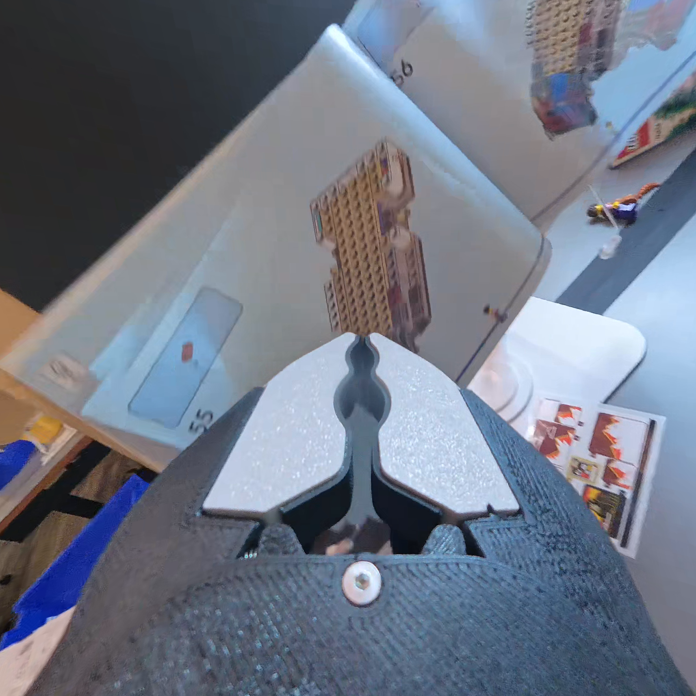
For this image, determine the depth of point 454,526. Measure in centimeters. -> 5.9 centimeters.
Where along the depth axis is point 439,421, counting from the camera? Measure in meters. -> 0.083 meters.
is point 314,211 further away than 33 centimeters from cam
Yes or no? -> No.
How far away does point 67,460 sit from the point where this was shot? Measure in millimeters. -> 1371 millimeters.
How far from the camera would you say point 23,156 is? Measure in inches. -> 4.6 inches.
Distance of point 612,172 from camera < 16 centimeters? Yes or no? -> No.
